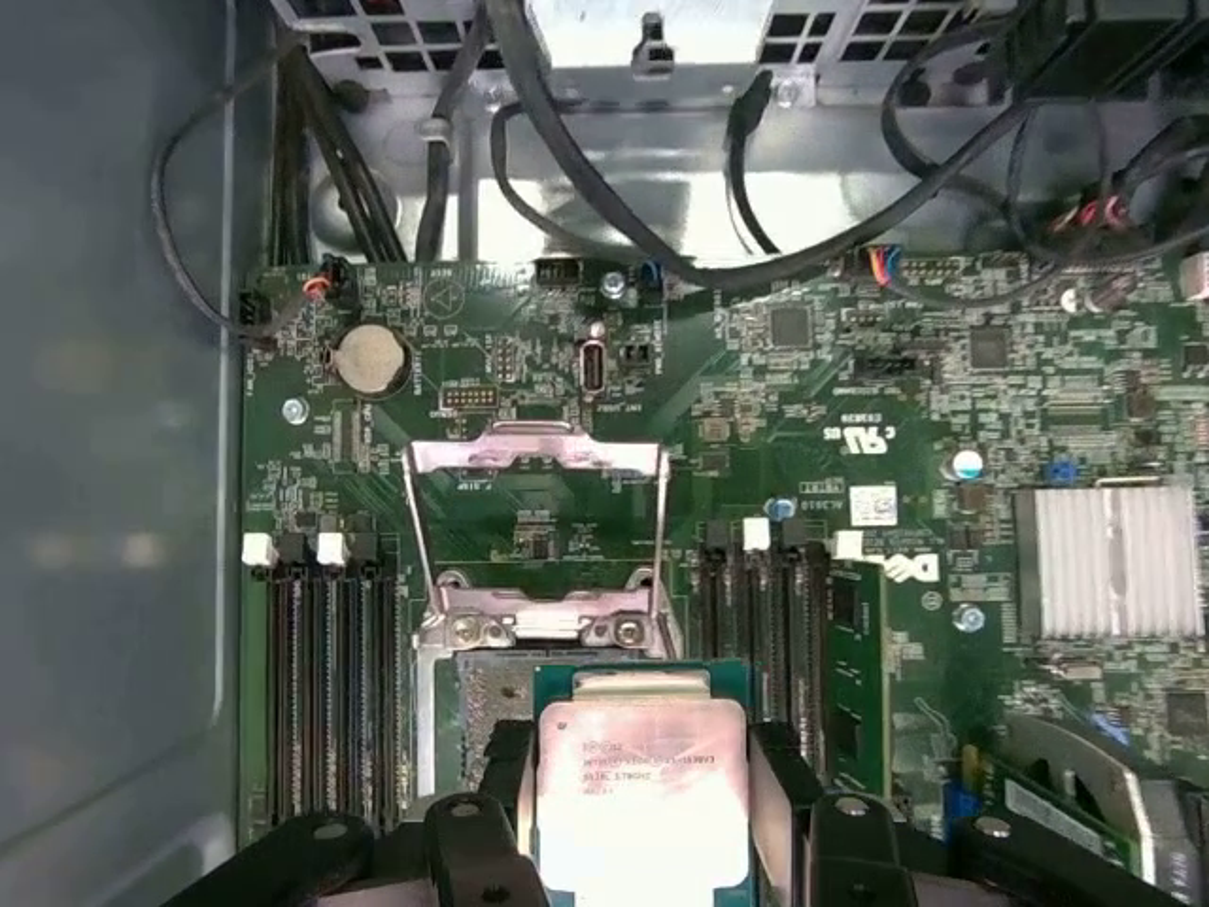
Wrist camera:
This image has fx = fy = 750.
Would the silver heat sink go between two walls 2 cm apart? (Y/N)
N
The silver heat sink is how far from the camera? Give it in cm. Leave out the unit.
20.6
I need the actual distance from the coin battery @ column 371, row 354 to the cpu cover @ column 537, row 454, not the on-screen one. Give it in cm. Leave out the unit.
5.6
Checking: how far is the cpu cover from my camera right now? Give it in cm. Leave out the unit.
21.8
